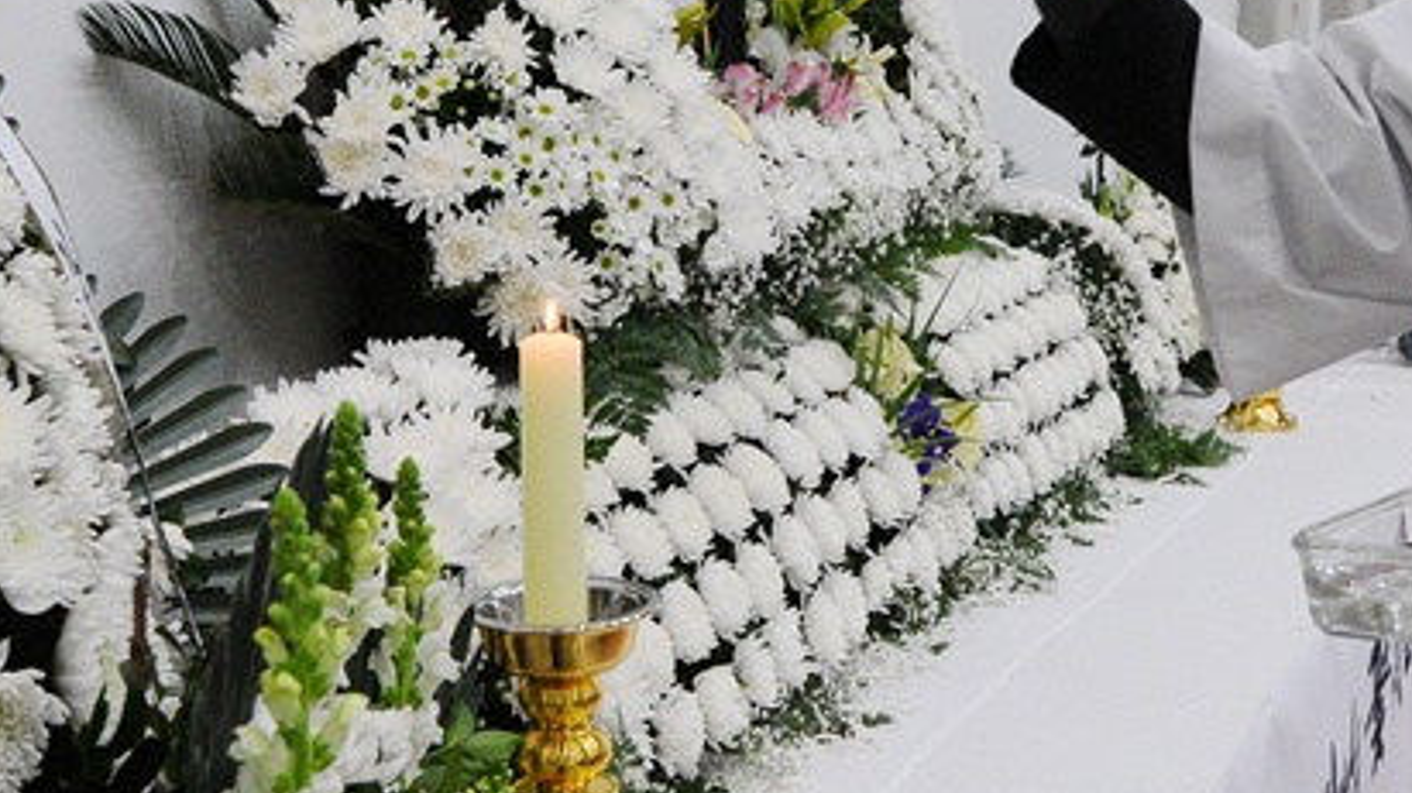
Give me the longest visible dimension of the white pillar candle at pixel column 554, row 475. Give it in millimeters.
Roughly 188 millimeters
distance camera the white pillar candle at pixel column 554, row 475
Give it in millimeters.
Roughly 1965 millimeters
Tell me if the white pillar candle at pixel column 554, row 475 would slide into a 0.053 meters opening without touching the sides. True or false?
True
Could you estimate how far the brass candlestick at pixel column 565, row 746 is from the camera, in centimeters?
Roughly 205.9 centimeters
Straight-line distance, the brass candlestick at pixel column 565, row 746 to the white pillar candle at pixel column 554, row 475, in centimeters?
Roughly 19.8 centimeters
